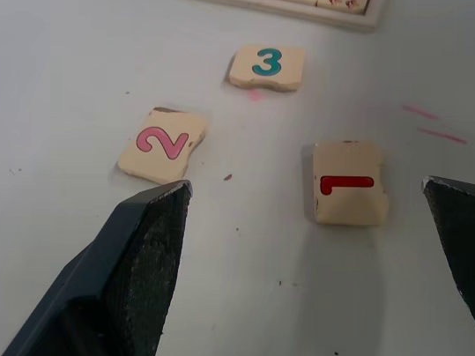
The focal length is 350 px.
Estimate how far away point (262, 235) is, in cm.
12.6
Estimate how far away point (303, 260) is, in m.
0.120
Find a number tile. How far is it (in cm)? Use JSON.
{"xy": [264, 66], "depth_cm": 17.4}
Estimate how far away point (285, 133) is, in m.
0.154
